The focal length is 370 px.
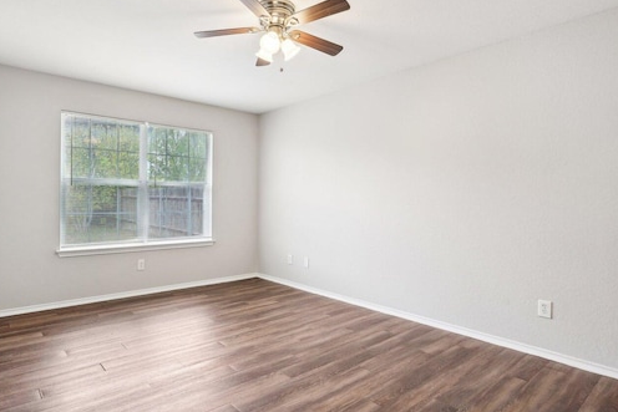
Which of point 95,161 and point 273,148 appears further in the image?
point 273,148

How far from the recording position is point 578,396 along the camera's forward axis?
2.34m

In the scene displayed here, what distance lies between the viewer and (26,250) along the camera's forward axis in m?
3.46

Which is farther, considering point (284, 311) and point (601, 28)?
point (284, 311)

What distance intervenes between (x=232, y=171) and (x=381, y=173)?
7.30ft

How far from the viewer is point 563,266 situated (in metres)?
2.82

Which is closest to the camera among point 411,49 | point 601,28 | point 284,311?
point 601,28

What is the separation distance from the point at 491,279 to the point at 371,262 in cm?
119

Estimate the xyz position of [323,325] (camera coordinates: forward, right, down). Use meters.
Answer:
(3.42, 0.12, 1.11)

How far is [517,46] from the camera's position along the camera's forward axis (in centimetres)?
299

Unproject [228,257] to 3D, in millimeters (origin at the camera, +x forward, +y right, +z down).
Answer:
(5102, -1152, 721)

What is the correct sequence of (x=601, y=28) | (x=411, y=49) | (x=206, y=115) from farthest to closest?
(x=206, y=115)
(x=411, y=49)
(x=601, y=28)

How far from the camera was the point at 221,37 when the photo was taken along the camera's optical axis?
2867 millimetres

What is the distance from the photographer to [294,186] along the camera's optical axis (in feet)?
16.1

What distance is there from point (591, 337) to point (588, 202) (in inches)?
37.0

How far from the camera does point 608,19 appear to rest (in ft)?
8.60

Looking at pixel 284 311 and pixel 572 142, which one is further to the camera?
pixel 284 311

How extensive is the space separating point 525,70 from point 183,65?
2.91 metres

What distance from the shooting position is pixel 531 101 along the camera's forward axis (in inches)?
116

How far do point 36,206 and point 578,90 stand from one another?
15.8 feet

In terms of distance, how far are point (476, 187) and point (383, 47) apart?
56.2 inches

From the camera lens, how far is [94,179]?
3918 millimetres

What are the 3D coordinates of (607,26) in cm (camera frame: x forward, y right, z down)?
(263, 200, -121)
